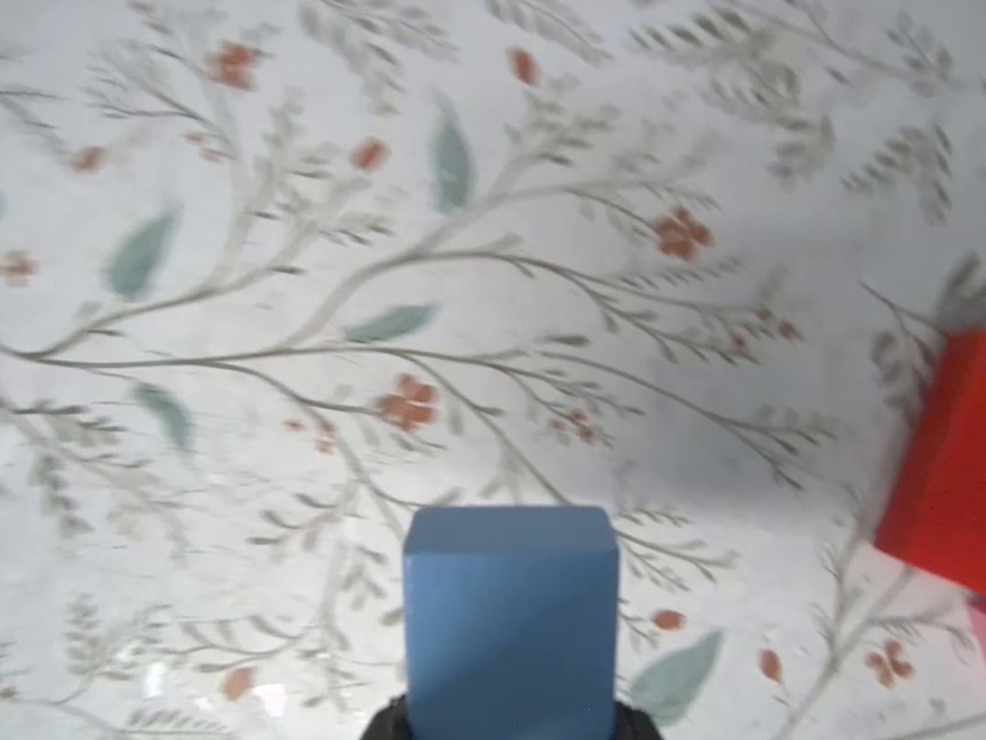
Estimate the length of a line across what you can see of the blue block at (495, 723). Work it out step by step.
Physical span ≈ 2.8 cm
Edges: (411, 725), (613, 722)
Span in pixels = √((613 − 411)² + (725 − 722)²) = 202 px
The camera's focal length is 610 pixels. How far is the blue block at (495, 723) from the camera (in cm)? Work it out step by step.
Distance from the camera = focal length × physical span ÷ span in pixels = 610 × 2.8 ÷ 202 = 8.5 cm
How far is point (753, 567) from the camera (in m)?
0.173
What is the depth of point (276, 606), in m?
0.181
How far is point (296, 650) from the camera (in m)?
0.181
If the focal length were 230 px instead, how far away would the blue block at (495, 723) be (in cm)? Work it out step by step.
Distance from the camera = focal length × physical span ÷ span in pixels = 230 × 2.8 ÷ 202 = 3.2 cm
